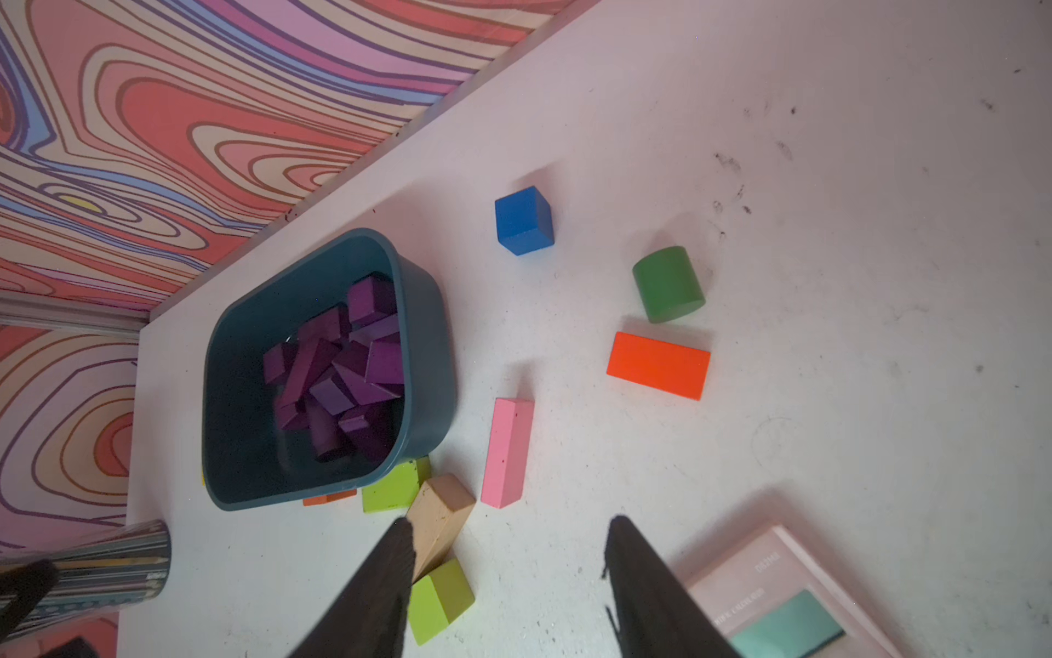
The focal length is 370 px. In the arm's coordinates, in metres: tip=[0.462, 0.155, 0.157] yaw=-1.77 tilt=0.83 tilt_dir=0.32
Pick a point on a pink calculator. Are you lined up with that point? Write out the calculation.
Pink calculator: at (796, 597)
Where the gripper would land if lowered vertically: (625, 473)
Error right in the picture ≈ 0.074 m
Error up in the picture ≈ -0.041 m
Picture right, in the arm's axes = (cos(yaw), sin(yaw)) = (cos(-1.77), sin(-1.77)) = (-0.198, -0.980)
Picture up, in the arm's axes = (-sin(yaw), cos(yaw)) = (0.980, -0.198)
Move = error right * picture right + error up * picture up = 0.074 * (-0.198, -0.980) + (-0.041) * (0.980, -0.198) = (-0.055, -0.064) m
New position = tip + move = (0.462, 0.155) + (-0.055, -0.064) = (0.407, 0.091) m
Length of the move = sqrt((-0.055)^2 + (-0.064)^2) = 0.084 m
Lined up (within 0.02 m)? 0.084 >= 0.02, so no
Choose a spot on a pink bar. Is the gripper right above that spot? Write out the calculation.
Pink bar: at (507, 453)
Where the gripper would land if lowered vertically: (625, 473)
Error right in the picture ≈ -0.064 m
Error up in the picture ≈ 0.009 m
Picture right, in the arm's axes = (cos(yaw), sin(yaw)) = (cos(-1.77), sin(-1.77)) = (-0.198, -0.980)
Picture up, in the arm's axes = (-sin(yaw), cos(yaw)) = (0.980, -0.198)
Move = error right * picture right + error up * picture up = -0.064 * (-0.198, -0.980) + 0.009 * (0.980, -0.198) = (0.021, 0.061) m
New position = tip + move = (0.462, 0.155) + (0.021, 0.061) = (0.483, 0.216) m
Length of the move = sqrt(0.021^2 + 0.061^2) = 0.065 m
Lined up (within 0.02 m)? 0.065 >= 0.02, so no
